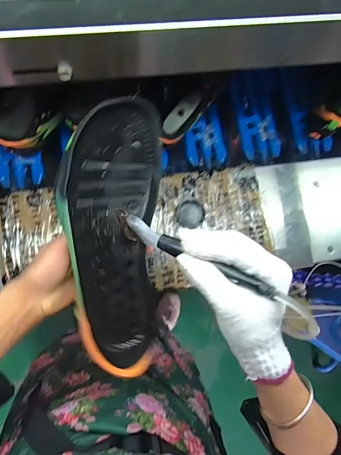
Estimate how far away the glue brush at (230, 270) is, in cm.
29.0
